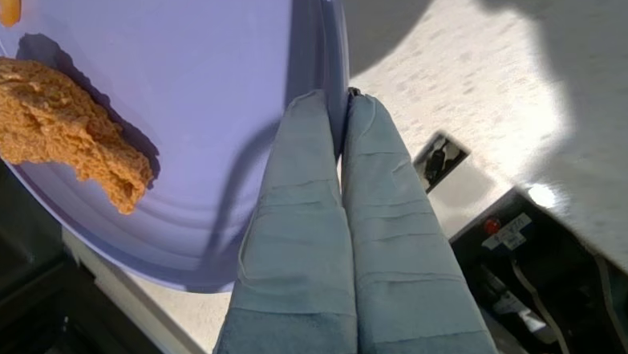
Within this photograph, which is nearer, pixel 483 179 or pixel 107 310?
pixel 483 179

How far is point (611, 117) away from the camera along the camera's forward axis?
20.8 centimetres

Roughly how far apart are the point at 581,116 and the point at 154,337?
44.3cm

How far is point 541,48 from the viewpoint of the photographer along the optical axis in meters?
0.209

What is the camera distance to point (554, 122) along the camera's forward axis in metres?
0.221

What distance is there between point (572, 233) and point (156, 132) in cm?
18.8

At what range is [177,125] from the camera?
19.1cm

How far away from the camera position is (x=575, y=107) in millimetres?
214

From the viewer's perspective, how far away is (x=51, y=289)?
458 millimetres

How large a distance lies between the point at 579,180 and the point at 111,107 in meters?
0.200

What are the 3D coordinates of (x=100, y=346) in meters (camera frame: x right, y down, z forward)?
(-0.193, 0.152, 0.461)

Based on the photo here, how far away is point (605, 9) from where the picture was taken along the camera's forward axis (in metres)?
0.191

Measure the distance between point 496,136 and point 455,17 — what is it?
2.23 inches

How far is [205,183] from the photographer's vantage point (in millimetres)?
193

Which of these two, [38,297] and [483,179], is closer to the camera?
[483,179]

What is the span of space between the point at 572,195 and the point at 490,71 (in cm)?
6.5

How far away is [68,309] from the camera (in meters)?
0.469

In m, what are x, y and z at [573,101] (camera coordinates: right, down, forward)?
(0.105, -0.031, 0.213)

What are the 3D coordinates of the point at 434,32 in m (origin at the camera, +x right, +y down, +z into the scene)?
(0.053, -0.065, 0.228)

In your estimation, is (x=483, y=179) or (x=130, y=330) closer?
(x=483, y=179)
